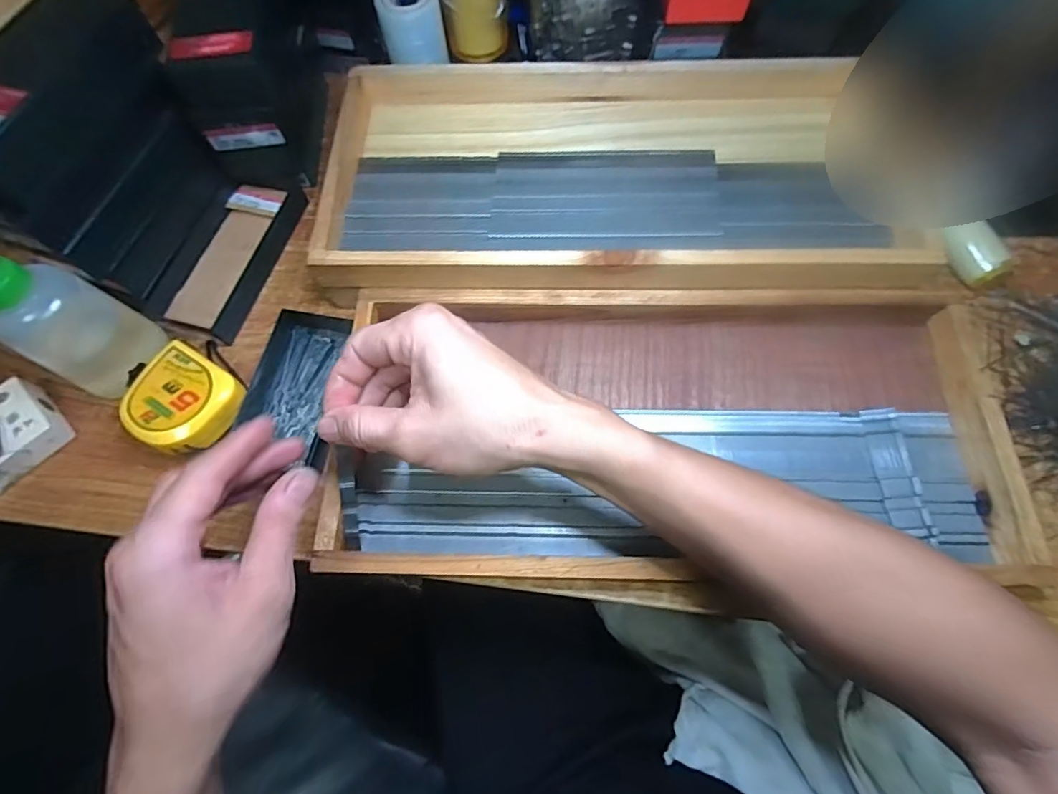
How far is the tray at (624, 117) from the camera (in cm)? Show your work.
Edges: (305, 261), (936, 241)
Physical span ≈ 49.2 cm
Span in pixels = √((936 - 305)² + (261 - 241)²) = 631 px
Focal length ≈ 510 px
Depth = focal length · physical span / span in pixels = 510 · 49.2 / 631 = 39.8 cm
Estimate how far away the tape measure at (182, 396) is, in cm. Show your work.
Edges: (211, 360), (151, 447)
Physical span ≈ 7.4 cm
Span in pixels = √((211 - 151)² + (447 - 360)²) = 106 px
Depth = focal length · physical span / span in pixels = 510 · 7.4 / 106 = 35.6 cm
